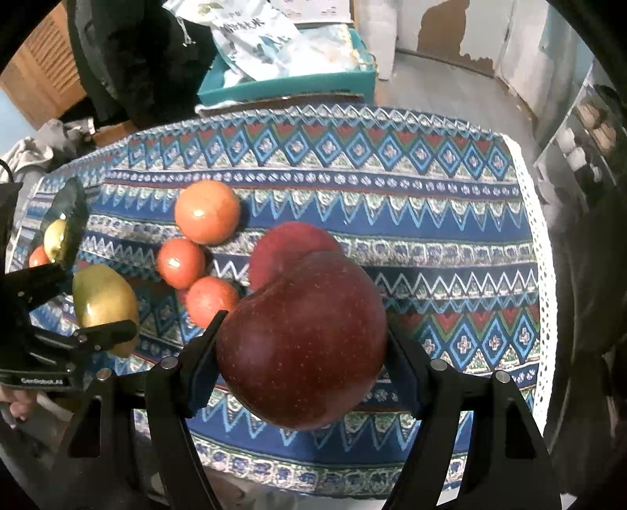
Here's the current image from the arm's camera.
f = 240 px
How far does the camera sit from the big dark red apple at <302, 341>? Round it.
7 centimetres.
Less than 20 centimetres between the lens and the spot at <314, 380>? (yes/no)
Yes.
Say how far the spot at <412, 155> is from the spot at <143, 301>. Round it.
35 centimetres.
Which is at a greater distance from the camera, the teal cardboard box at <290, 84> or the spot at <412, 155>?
The teal cardboard box at <290, 84>.
